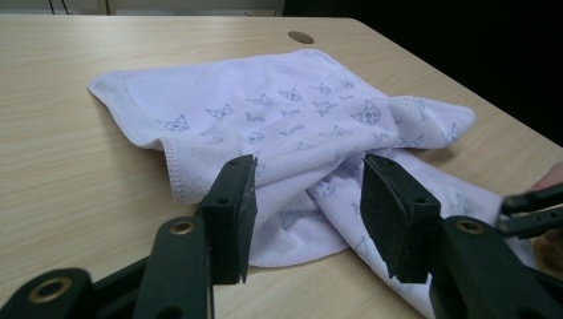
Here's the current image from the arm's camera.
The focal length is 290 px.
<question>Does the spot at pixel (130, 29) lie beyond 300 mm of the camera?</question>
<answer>Yes.</answer>
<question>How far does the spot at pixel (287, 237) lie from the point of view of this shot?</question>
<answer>That's 213 mm.</answer>
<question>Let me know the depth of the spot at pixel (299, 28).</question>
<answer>About 543 mm.</answer>
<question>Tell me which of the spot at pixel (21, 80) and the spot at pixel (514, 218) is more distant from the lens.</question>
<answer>My answer is the spot at pixel (21, 80).</answer>
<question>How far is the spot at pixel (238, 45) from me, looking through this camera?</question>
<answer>The spot at pixel (238, 45) sits about 424 mm away.</answer>
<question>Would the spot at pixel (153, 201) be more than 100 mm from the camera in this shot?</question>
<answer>Yes.</answer>
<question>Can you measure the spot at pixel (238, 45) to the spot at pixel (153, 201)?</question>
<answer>Somewhere around 291 mm.</answer>
